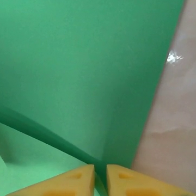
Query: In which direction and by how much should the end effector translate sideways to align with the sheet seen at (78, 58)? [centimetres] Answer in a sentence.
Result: Measured left/right from the fingertips, the sheet seen at (78, 58) sits 1.0 cm left.
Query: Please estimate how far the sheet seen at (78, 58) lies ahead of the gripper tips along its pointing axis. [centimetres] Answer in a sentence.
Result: Along where the gripper points, the separation between its tips and the sheet seen at (78, 58) is 2.1 cm.
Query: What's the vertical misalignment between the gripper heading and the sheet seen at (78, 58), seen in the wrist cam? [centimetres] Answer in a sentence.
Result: The vertical component of the sheet seen at (78, 58)'s offset from the gripper axis, in the wrist image, is 4.6 cm up.
